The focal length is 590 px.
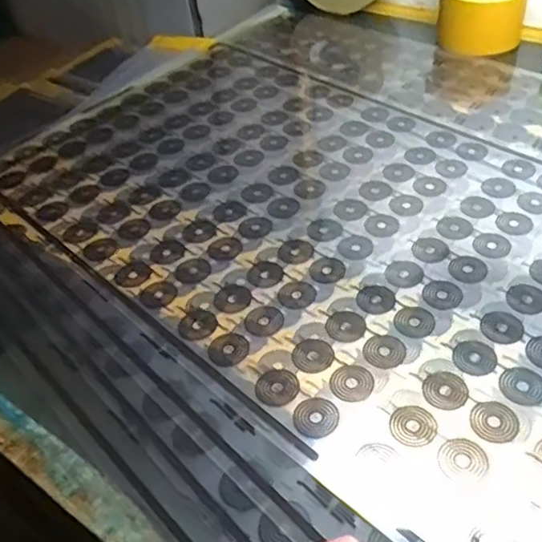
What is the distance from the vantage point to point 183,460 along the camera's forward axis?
0.317 meters

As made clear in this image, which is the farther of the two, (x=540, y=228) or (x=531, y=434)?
(x=540, y=228)

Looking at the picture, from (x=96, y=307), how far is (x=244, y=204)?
0.457ft

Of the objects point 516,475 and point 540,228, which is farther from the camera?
point 540,228

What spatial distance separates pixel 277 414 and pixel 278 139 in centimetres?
28.6

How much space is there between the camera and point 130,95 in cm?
62.6

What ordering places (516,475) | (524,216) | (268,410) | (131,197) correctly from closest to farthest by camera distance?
(516,475) → (268,410) → (524,216) → (131,197)

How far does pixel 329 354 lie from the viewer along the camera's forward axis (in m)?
0.352

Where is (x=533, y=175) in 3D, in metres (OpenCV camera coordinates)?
(0.205, -0.075, 0.453)

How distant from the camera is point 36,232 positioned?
470mm

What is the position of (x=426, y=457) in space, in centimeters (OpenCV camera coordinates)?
(7.9, 9.4, 29.7)

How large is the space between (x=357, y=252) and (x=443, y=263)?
0.058 m

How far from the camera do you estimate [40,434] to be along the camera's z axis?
347 mm

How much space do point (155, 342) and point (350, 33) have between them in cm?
48.4

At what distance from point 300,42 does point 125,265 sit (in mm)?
388

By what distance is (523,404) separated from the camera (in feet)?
1.026

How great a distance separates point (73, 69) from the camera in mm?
1209

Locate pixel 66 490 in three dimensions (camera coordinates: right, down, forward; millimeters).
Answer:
(-108, 116, 321)

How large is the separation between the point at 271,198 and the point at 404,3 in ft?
1.296

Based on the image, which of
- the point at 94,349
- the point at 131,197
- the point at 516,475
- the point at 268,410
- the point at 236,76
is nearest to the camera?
the point at 516,475

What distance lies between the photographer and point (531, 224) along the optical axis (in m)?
0.414

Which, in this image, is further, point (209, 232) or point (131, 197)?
point (131, 197)

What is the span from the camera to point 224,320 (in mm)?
382
